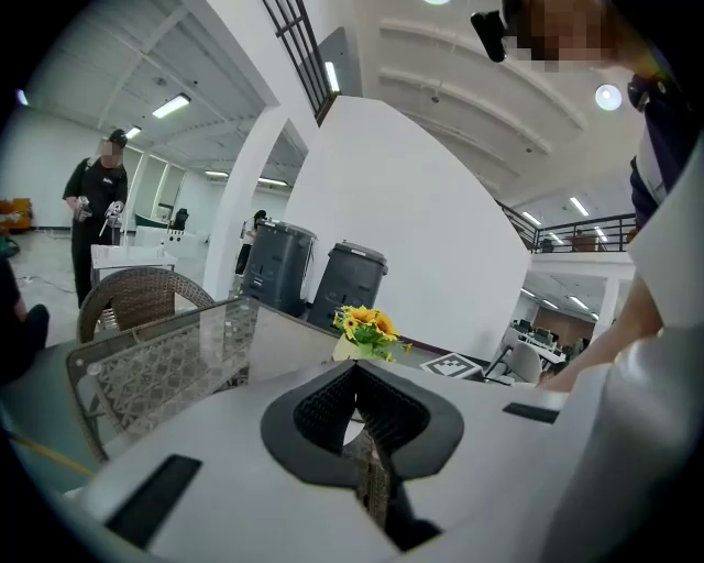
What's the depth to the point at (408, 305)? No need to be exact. 2.1 meters
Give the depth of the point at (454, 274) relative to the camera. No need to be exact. 2.0 meters
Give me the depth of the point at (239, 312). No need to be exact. 0.5 meters
